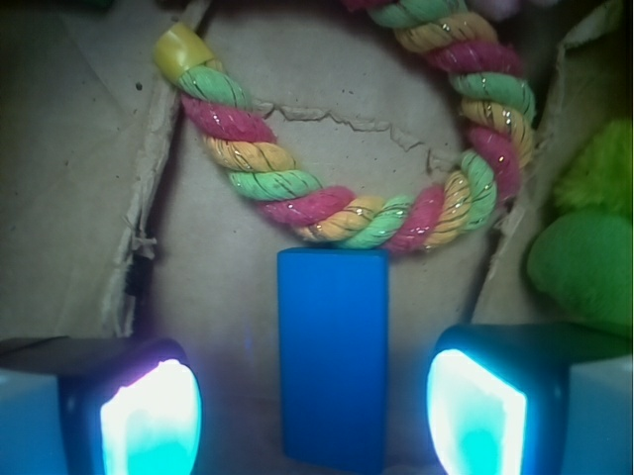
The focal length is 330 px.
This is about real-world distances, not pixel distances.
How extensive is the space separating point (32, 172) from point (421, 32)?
120mm

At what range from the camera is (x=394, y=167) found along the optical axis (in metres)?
0.103

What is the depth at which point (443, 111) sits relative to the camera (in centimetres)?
10.1

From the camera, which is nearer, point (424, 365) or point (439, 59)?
point (439, 59)

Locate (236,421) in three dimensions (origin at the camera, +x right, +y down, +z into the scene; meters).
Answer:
(-0.021, 0.058, 0.103)

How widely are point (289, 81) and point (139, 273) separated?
2.83 inches

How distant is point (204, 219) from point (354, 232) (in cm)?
4.5

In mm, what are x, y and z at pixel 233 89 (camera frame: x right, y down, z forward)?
(-18, -39, 83)

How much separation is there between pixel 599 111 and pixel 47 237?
176 millimetres

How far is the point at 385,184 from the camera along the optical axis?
10.4 centimetres

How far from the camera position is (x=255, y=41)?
0.096 metres

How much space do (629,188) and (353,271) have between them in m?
0.074

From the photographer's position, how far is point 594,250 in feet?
0.257

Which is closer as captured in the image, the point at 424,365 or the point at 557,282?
the point at 557,282

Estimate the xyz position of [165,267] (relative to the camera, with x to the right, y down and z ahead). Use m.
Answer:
(-0.041, 0.008, 0.099)

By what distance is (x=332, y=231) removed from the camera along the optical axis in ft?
0.291

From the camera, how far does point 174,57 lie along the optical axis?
0.079 meters

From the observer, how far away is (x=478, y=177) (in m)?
0.089

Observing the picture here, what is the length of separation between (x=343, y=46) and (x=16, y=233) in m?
0.114

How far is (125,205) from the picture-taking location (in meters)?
0.095
